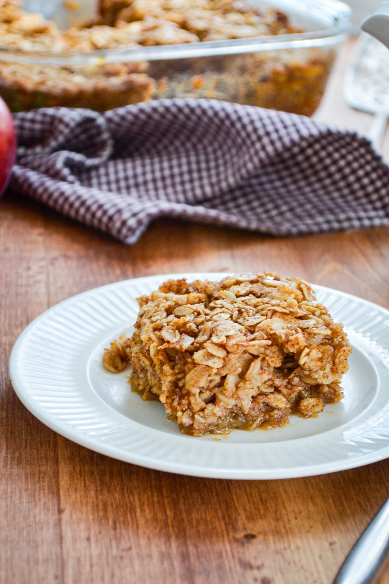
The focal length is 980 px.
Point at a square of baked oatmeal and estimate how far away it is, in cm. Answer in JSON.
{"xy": [234, 351], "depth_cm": 37.8}
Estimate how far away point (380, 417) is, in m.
0.39
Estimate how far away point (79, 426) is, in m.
0.37
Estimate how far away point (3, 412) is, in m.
0.41
